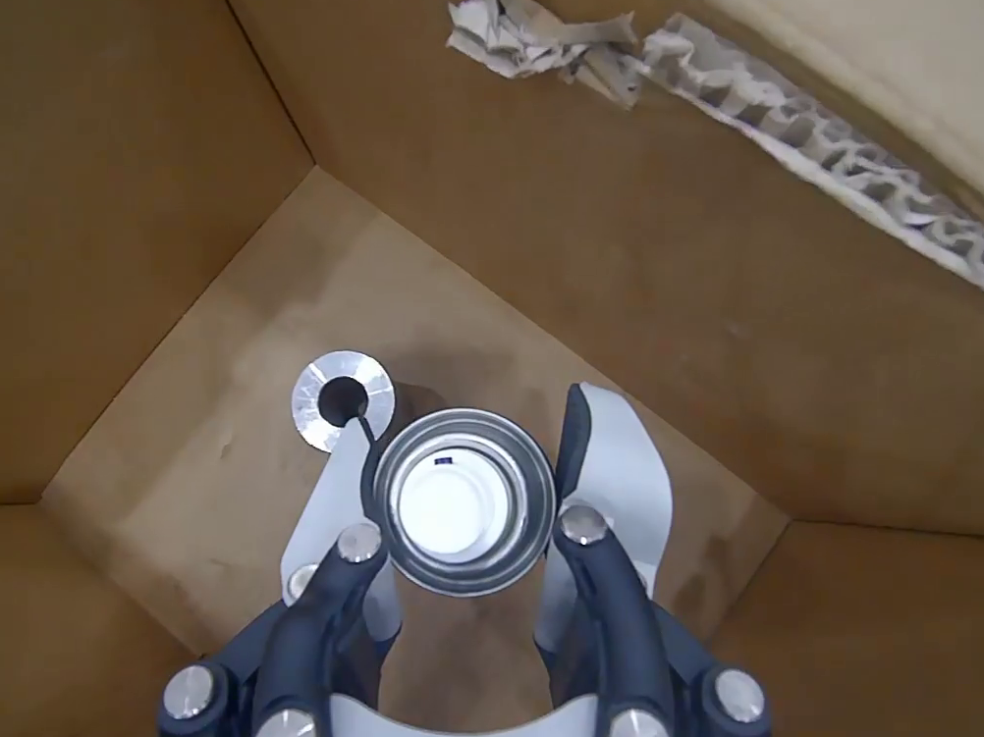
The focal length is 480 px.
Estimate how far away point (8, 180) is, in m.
0.132
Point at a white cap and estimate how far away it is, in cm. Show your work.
Pixel: (454, 500)
Edge pixels: (414, 545), (494, 465)
Apparent size = √((494 - 414)² + (545 - 465)²) = 113 px
Physical size ≈ 2.3 cm
Distance = focal length × physical size / apparent size = 480 × 2.3 / 113 = 9.8 cm
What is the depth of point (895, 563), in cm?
14.5
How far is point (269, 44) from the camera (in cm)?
15.8
